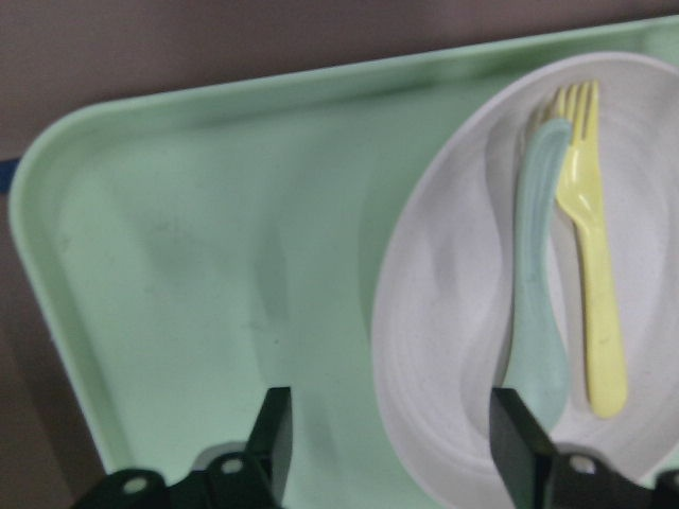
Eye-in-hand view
- depth of the point at (136, 302): 16.6 centimetres.
- larger camera distance the point at (290, 322) or the point at (87, 270): The point at (290, 322).
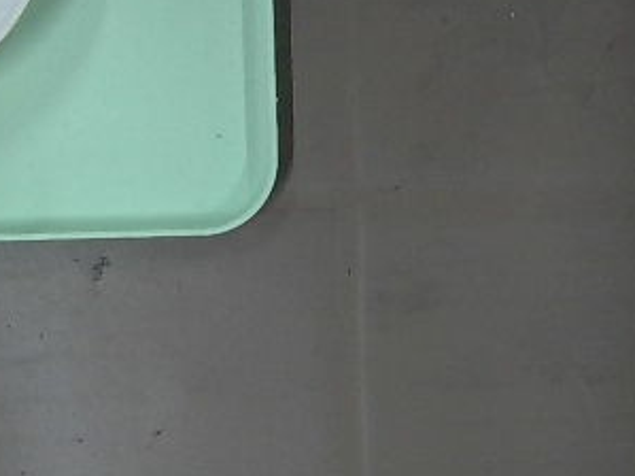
- depth of the point at (86, 402): 46.1 centimetres.
